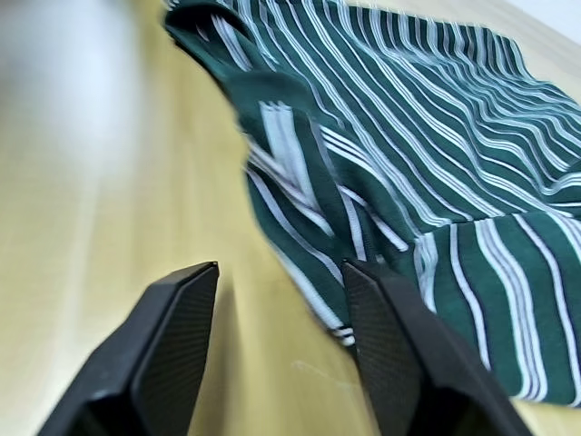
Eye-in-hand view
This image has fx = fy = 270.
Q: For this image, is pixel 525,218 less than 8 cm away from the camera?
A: no
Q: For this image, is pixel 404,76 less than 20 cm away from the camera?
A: no
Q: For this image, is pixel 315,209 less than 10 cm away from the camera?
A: no
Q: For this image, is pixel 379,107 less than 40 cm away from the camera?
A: yes
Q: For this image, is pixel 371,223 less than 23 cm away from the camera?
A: yes
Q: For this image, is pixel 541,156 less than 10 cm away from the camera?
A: no
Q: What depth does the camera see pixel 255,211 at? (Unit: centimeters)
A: roughly 13.3 cm
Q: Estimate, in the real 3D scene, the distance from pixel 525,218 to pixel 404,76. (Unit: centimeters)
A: roughly 17.5 cm
